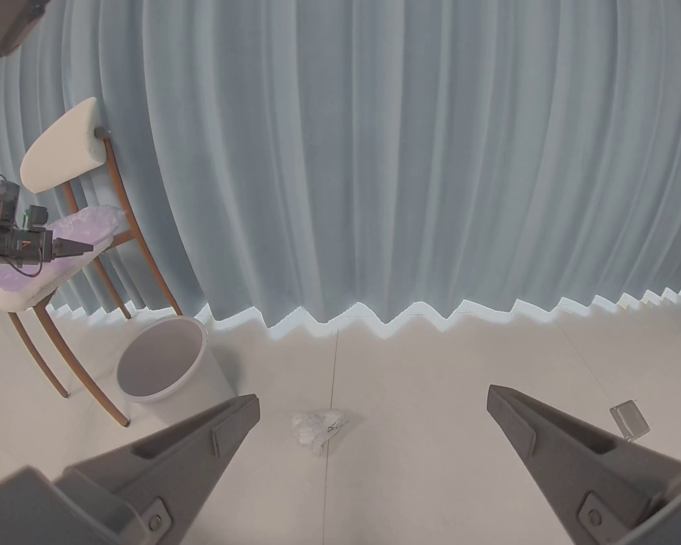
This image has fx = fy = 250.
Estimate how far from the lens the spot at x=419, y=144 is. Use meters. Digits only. 0.506
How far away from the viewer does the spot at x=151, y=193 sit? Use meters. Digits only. 0.663
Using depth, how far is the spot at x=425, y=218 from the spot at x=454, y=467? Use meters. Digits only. 0.595
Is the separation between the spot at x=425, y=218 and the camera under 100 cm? yes
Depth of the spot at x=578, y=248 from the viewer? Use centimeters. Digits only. 55.4
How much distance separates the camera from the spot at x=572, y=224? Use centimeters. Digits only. 54.0
